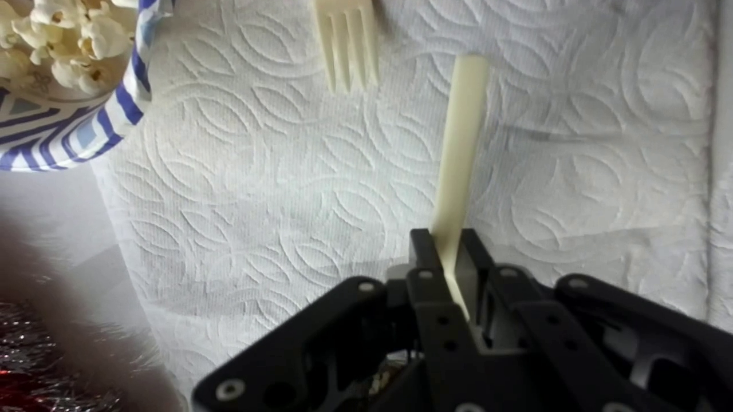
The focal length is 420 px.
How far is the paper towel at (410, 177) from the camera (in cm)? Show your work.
True size ~ 27.8 cm
Edge pixels: (106, 205), (709, 150)
Size in the image = sqrt((709 - 106)**2 + (205 - 150)**2) = 606 px
Depth = focal length * true size / size in the image = 420 * 27.8 / 606 = 19.3 cm
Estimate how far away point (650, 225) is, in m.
0.185
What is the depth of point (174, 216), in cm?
21.2
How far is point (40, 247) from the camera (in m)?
0.228
